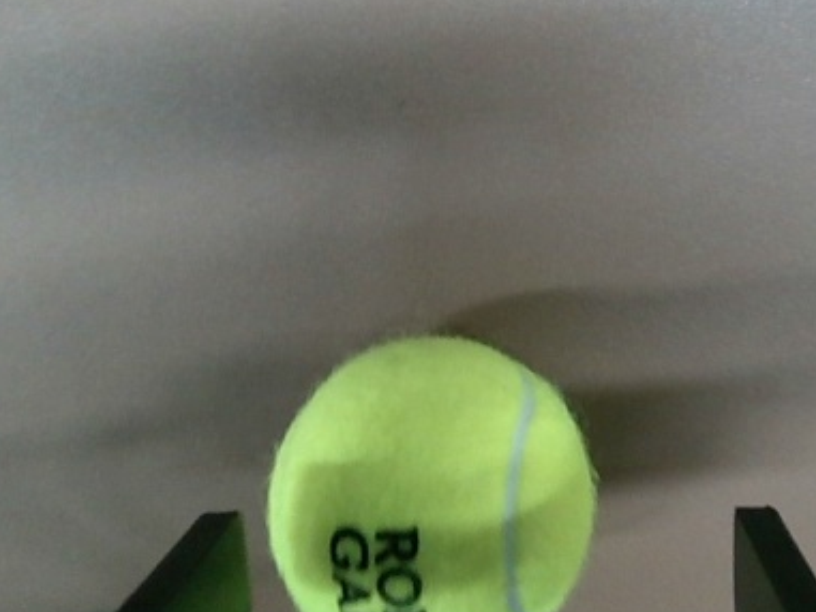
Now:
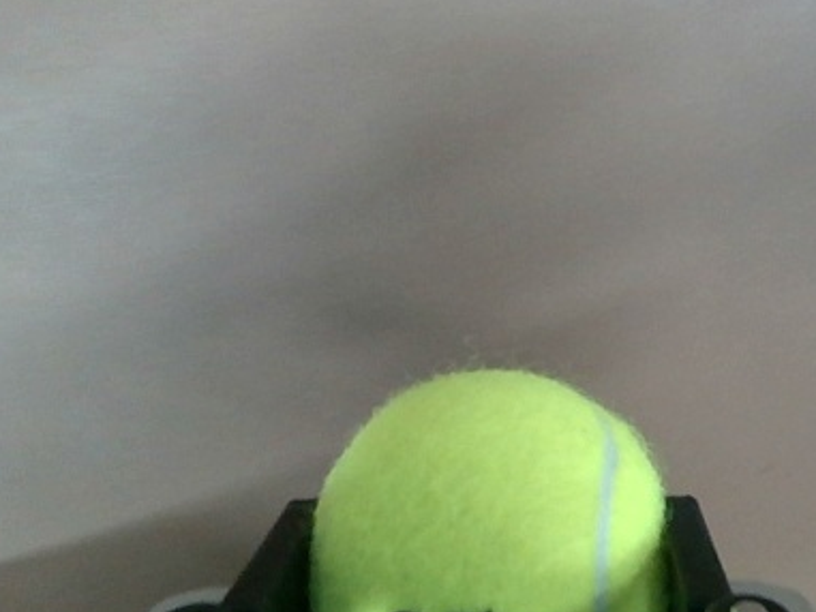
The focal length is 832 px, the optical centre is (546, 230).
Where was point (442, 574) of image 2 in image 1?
moved
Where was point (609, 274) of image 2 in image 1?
[133, 497]
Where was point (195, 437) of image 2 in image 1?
out of view
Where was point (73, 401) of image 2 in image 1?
out of view
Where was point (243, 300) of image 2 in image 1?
out of view
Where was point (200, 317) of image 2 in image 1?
out of view
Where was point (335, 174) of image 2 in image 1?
out of view
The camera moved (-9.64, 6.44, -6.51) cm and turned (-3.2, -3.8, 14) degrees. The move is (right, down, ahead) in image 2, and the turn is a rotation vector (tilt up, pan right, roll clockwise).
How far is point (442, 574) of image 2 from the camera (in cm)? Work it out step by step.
Same point in image 1: it moved, so can't triangulate
Depth by eye ~ 12.0 cm
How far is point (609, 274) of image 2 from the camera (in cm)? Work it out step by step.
Same point in image 1: (133, 497)
Lens distortion: small
Without the rotation = (133, 497) rotated by (3.2, 3.8, -14) degrees = (273, 521)
Disparity in x = 273 - 609 = -336 px
Pixels from centre = 273 - 546 = -273 px
Depth = (focal length * move right - pixels from centre * move ahead) / disparity = (832 * (-9.64) - (-273) * (-6.51)) / (-336) = (-8020.48 - 1777.23) / (-336) = -9797.71 / (-336) = 29.2 cm
